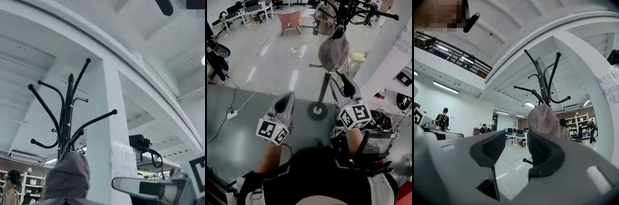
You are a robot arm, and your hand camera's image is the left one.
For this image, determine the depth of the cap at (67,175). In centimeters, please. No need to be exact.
27 cm

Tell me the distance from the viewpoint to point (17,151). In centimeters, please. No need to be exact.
328 cm

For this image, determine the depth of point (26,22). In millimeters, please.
863 mm

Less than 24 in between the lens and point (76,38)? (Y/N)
N

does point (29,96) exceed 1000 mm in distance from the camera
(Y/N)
Y

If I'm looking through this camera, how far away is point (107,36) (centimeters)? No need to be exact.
148 cm

